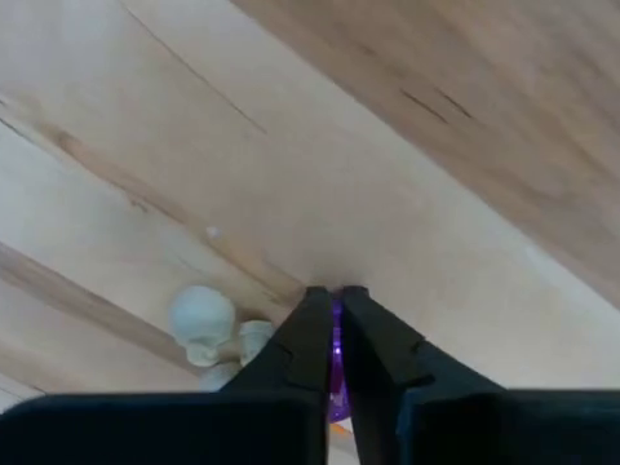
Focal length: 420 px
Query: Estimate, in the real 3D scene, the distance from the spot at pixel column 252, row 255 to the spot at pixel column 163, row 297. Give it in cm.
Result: 3.1 cm
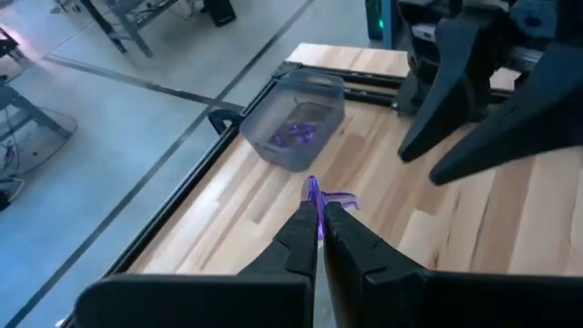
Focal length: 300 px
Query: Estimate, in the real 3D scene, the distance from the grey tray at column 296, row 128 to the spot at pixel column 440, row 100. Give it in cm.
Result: 48.9 cm
